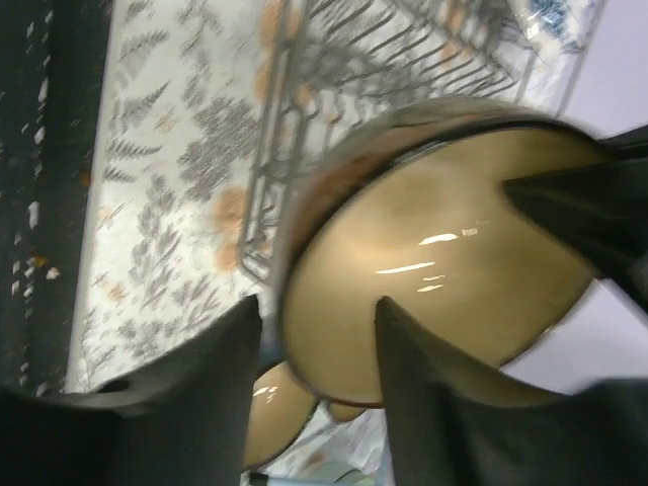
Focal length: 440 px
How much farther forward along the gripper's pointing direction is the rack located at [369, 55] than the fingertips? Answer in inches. Around 12.4 inches forward.
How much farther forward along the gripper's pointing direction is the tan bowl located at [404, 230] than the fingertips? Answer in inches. Around 2.2 inches forward.
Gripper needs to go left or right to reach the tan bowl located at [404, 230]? Right!
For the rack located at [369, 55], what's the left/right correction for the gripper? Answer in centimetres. Estimate: 4.8 centimetres to the right.
